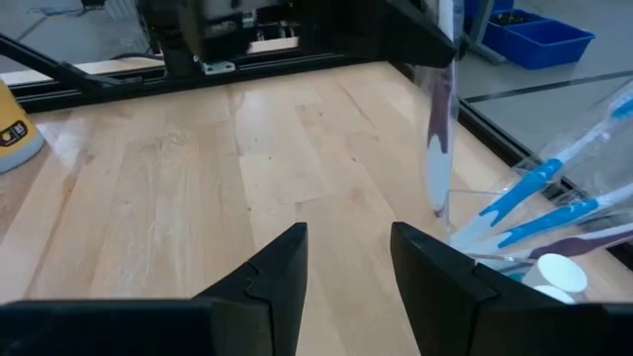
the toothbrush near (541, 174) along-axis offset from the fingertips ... 0.10 m
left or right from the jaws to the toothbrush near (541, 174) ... right
